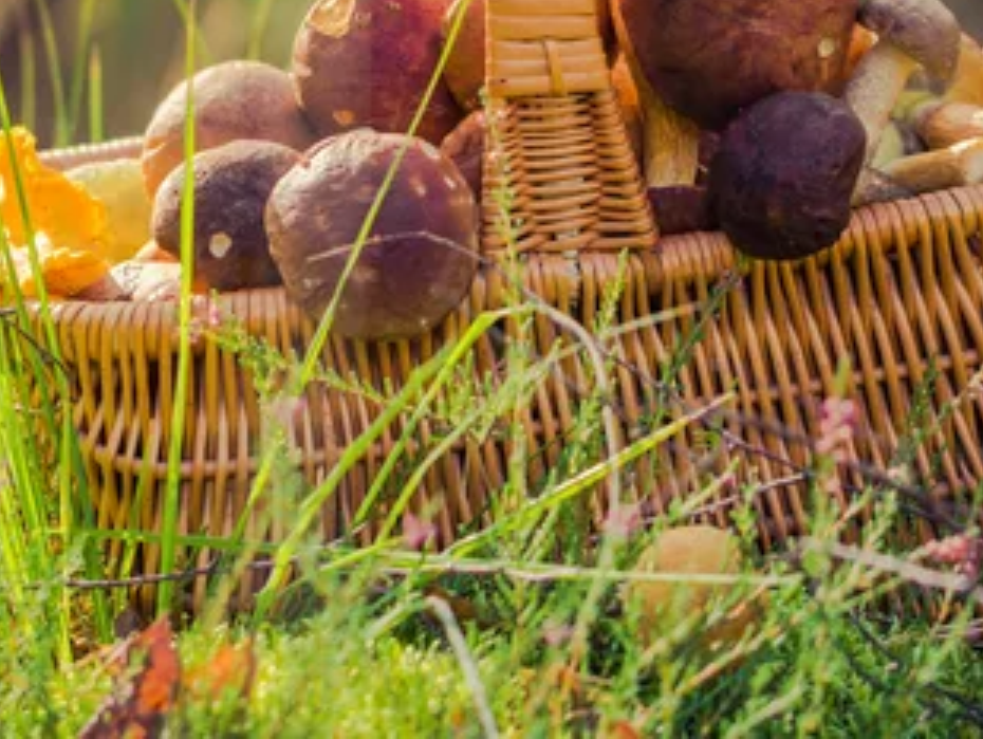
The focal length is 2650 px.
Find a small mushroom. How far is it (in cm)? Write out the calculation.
Position in the image: (388, 242)
Endpoints: (296, 166), (458, 306)
Apparent span = sqrt((458 - 296)^2 + (306 - 166)^2) = 214 px
Real span ≈ 6.8 cm
Distance from the camera = focal length * real span / apparent span = 2650 * 6.8 / 214 = 84.2 cm
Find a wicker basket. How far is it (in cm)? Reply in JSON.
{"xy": [597, 223], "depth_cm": 87.5}
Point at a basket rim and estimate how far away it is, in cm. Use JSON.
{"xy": [654, 261], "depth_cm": 87.1}
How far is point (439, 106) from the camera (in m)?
0.971
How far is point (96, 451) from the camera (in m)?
0.881
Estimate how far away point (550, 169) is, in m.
0.872
